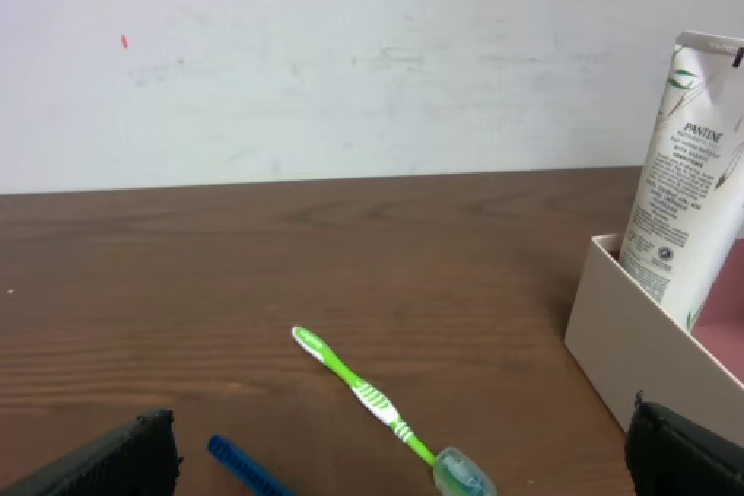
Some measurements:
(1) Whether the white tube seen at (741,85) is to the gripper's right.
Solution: Yep.
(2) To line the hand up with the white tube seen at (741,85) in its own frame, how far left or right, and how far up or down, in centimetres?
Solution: The in-plane displacement from the gripper axis to the white tube seen at (741,85) amounts to 15.5 centimetres to the right and 5.2 centimetres up.
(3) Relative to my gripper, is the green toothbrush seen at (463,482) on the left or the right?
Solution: For alignment with the green toothbrush seen at (463,482), the direction of travel is right.
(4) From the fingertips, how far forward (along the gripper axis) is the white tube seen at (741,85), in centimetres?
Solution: To be level with the white tube seen at (741,85), the gripper must still advance 15.1 centimetres.
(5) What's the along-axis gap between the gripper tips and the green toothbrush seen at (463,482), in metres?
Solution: The axial distance from the jaws to the green toothbrush seen at (463,482) is 0.093 metres.
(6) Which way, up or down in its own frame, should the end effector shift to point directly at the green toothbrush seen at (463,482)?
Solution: To aim directly at the green toothbrush seen at (463,482), the end effector must shift, in its own frame, down.
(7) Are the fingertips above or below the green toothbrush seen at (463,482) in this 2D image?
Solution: In the 2D image, the fingertips are above the green toothbrush seen at (463,482).
